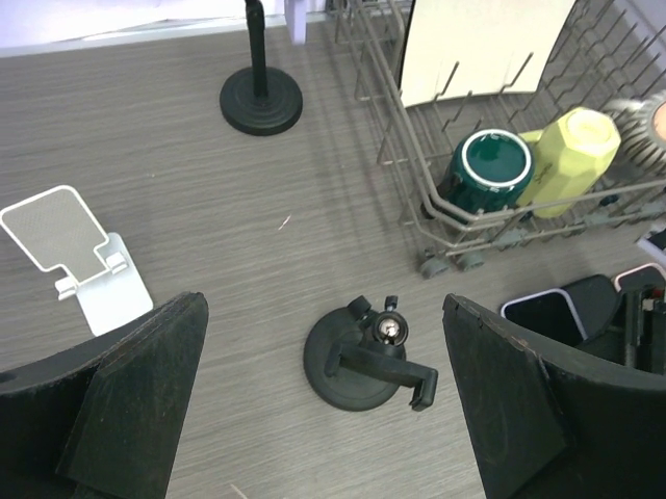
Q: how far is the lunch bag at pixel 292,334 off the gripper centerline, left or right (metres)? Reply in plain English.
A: No lunch bag in view, so I can't say.
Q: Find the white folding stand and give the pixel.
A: 84,261
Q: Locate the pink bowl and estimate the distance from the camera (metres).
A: I can't spot any pink bowl.
